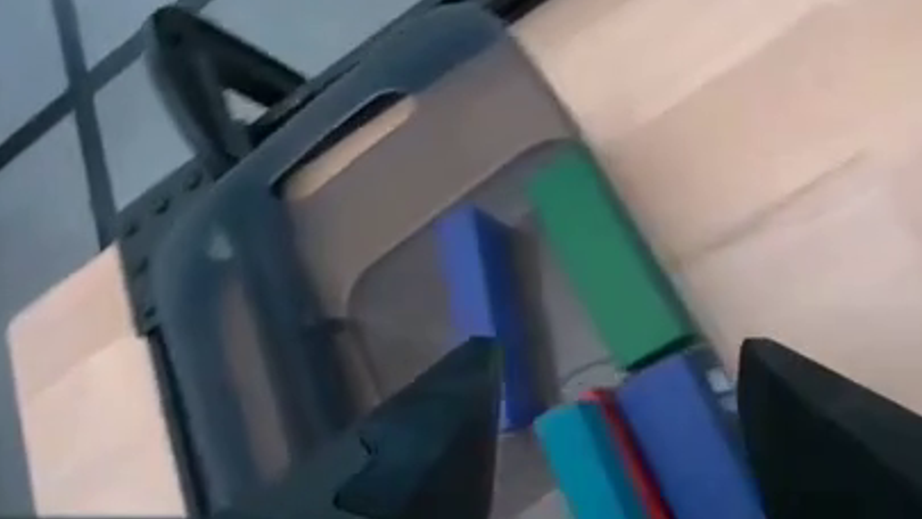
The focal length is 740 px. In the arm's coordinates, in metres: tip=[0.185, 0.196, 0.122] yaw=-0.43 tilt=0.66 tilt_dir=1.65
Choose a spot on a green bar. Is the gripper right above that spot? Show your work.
Green bar: at (624, 292)
Spot straight below the gripper: (733, 401)
Gap right in the picture: about -0.028 m
Gap up in the picture: about 0.032 m
Picture right, in the arm's axes = (cos(yaw), sin(yaw)) = (cos(-0.43), sin(-0.43)) = (0.909, -0.417)
Picture up, in the arm's axes = (-sin(yaw), cos(yaw)) = (0.417, 0.909)
Move = gap right * picture right + gap up * picture up = -0.028 * (0.909, -0.417) + 0.032 * (0.417, 0.909) = (-0.012, 0.041) m
Target = tip + move = (0.185, 0.196) + (-0.012, 0.041) = (0.173, 0.237) m
Length of the move = sqrt((-0.012)^2 + 0.041^2) = 0.043 m
Lined up (within 0.02 m)? 0.043 >= 0.02, so no
